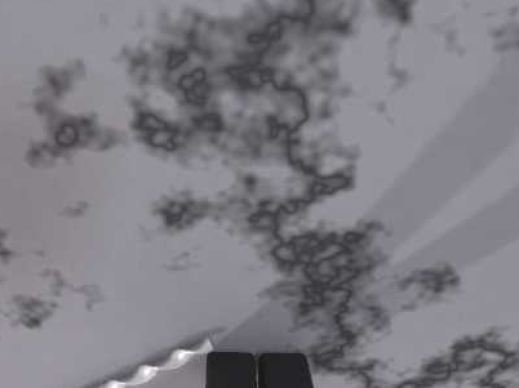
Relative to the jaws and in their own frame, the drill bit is 3.2 centimetres left, 0.3 centimetres down and 0.1 centimetres back.
